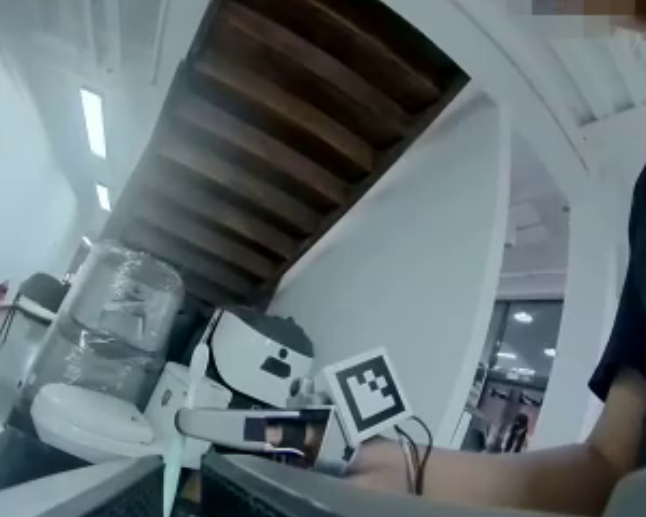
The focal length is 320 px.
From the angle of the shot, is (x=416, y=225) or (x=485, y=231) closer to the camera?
(x=485, y=231)

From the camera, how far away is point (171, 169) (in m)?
2.031

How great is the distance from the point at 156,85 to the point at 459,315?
7.726 ft

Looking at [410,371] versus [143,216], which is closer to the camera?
[410,371]

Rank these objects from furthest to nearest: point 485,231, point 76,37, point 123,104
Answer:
point 123,104 → point 76,37 → point 485,231

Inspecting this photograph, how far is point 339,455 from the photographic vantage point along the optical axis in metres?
0.251

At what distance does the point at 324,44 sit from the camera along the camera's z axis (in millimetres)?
1630

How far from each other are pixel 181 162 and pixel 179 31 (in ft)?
2.599

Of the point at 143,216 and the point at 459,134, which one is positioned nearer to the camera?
the point at 459,134

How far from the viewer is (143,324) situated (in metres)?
1.288

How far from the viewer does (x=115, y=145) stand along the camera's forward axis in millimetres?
2886

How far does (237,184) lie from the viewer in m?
2.033

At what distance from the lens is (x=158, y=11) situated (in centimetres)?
149.0

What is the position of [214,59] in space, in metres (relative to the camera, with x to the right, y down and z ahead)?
(-0.501, -1.099, 1.592)

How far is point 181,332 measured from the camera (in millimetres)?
1901

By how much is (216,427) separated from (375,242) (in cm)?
182.7

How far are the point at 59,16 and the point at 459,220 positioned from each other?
8.739 feet

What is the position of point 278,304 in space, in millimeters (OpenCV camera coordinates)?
(-341, 369, 2616)

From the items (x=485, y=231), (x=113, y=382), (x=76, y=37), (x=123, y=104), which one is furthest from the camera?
(x=123, y=104)

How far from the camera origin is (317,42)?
5.320 feet

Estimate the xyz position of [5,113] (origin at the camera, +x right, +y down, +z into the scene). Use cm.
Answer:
(-234.0, -131.5, 167.5)

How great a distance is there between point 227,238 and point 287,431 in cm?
230.0

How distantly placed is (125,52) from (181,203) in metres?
1.139
